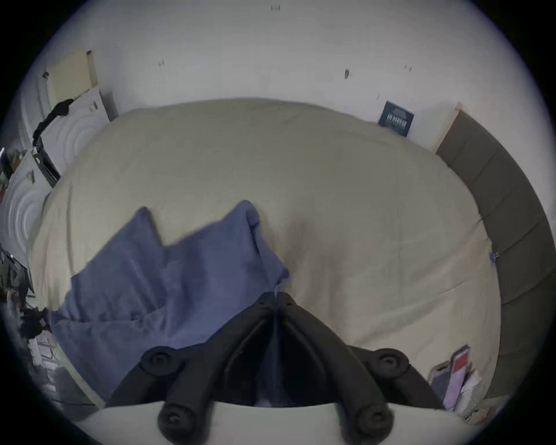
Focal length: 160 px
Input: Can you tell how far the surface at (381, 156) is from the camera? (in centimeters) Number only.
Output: 39.6
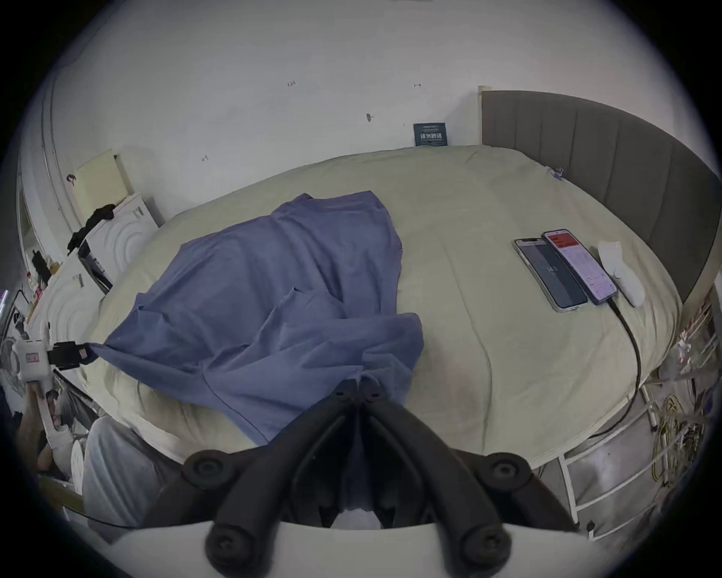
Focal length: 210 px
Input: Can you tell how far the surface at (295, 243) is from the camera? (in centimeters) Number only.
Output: 34.6
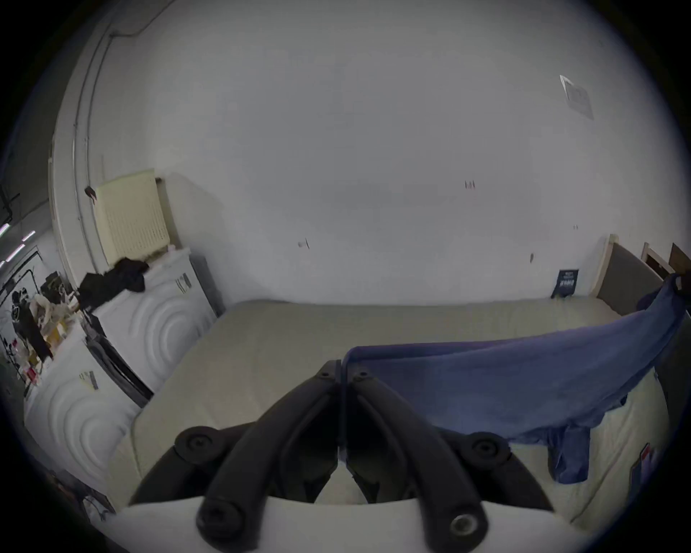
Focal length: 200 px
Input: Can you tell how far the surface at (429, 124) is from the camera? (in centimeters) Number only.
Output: 51.1
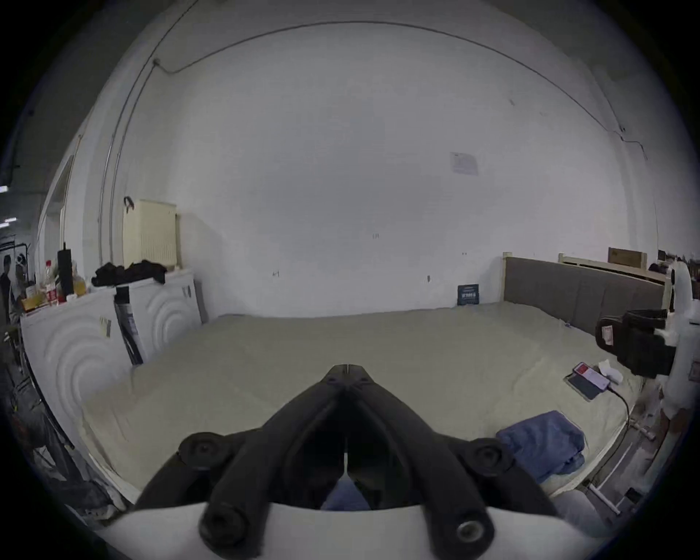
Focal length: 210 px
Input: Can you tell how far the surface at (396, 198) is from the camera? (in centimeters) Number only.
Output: 120.8
